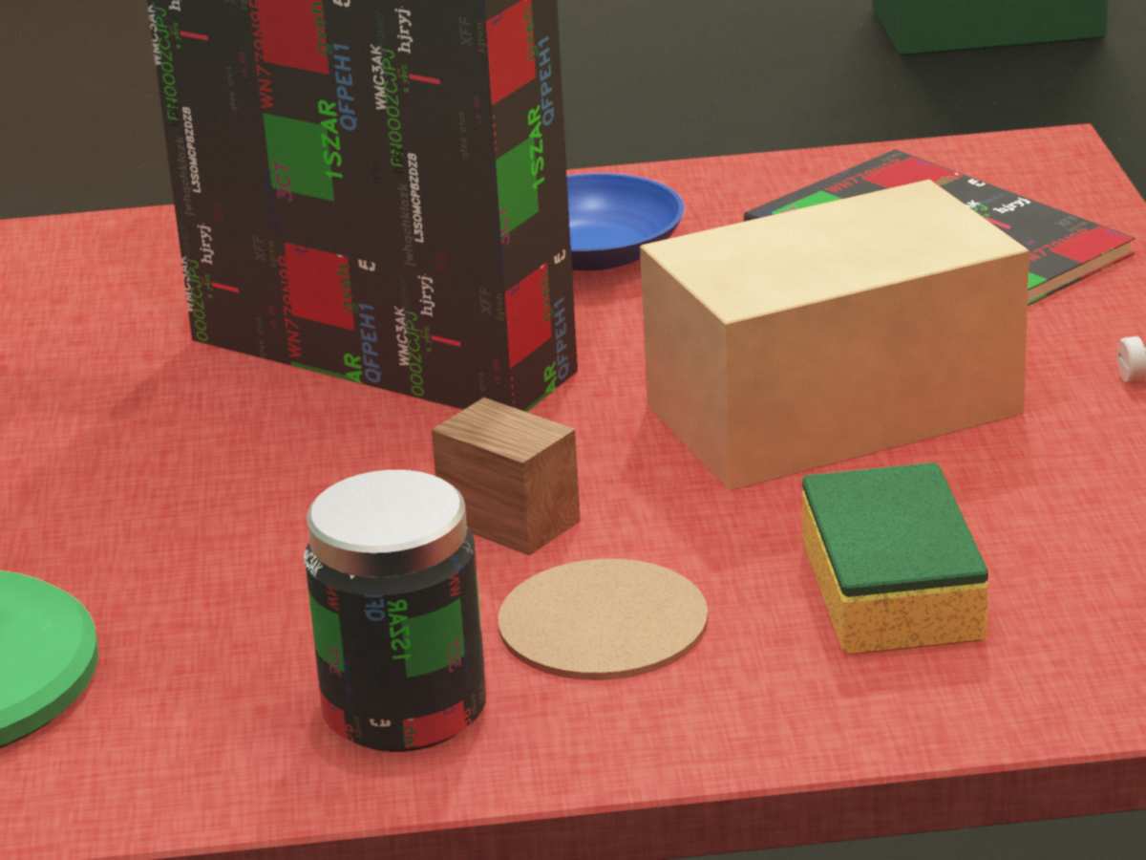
The jar is how far from the camera? No need to be exact. Write numbers in words. one hundred ten centimetres
The sponge seen at [894, 558] is how far from the camera? No need to be exact. Write numbers in words. one hundred nineteen centimetres
The block seen at [510, 473] is how far from the camera? No need to be exact. Write numbers in words. one hundred twenty-six centimetres
